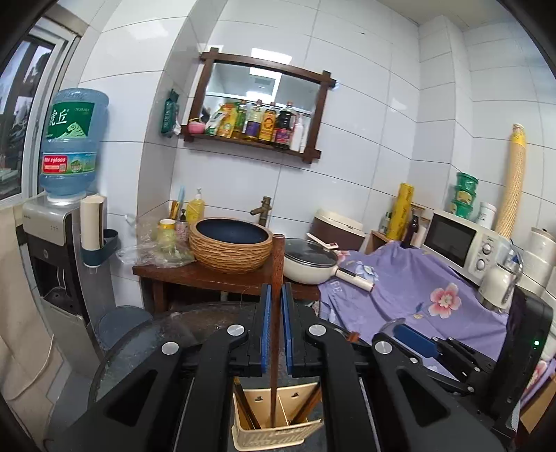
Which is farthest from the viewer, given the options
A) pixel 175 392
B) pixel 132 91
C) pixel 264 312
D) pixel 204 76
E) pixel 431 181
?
pixel 431 181

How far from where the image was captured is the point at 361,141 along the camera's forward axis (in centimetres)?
116.1

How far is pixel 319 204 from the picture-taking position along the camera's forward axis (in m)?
1.250

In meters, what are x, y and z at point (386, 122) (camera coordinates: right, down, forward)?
(0.721, -0.739, 1.134)

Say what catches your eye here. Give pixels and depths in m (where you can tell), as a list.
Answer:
- wooden-handled spoon (277,278): 0.126 m
- water dispenser (56,236)
- cream utensil caddy (275,433)

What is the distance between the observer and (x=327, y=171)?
1.194 metres

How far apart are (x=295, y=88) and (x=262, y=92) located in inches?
7.58

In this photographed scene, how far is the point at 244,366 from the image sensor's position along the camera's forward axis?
2.50 inches

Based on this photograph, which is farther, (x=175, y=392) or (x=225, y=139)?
(x=225, y=139)

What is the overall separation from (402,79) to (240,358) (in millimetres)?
1768

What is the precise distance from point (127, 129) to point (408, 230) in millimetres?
1448

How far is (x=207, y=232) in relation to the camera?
38.86 inches

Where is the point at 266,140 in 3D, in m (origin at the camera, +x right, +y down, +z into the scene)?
(-0.059, -0.476, 1.011)

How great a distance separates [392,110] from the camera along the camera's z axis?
111.0 cm

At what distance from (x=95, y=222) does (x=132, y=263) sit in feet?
0.887

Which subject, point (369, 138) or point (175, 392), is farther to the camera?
point (369, 138)

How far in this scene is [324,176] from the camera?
120.1 cm

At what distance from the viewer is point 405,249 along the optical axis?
102.2 centimetres
